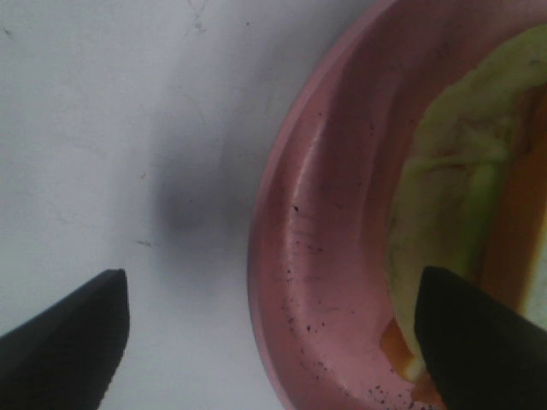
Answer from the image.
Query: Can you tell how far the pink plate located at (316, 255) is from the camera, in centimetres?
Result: 16.4 centimetres.
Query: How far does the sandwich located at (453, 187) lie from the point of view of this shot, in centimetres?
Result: 13.7 centimetres.
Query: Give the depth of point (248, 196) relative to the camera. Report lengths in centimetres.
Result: 16.0 centimetres.
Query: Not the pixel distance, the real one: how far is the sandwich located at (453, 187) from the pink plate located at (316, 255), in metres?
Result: 0.056 metres.
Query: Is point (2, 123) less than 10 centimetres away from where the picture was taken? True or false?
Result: False.
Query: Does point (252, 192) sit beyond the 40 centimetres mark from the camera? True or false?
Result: False.
